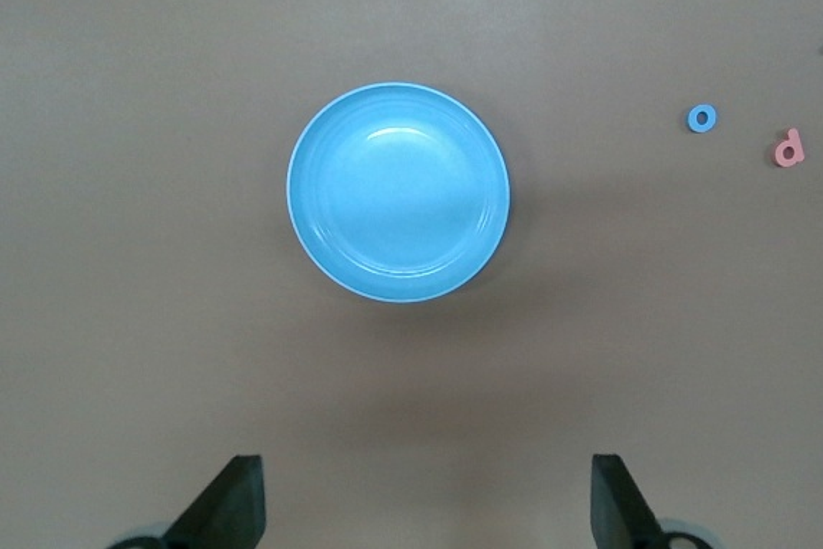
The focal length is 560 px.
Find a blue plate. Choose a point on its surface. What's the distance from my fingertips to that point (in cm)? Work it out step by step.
Where the fingertips would meet: pixel (429, 466), depth ~ 16.4 cm
Blue plate: pixel (400, 191), depth ~ 51.3 cm
Forward = object depth - fingertip depth = 51.3 - 16.4 = 34.9 cm
Right of the fingertips ~ -4.9 cm
Down from the fingertips ~ -12.2 cm
Distance = sqrt(forward**2 + right**2 + down**2) = sqrt(34.9**2 + (-4.9)**2 + (-12.2)**2) = 37.3 cm
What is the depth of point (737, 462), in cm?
59.6
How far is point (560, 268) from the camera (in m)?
0.538
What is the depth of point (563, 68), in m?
0.489
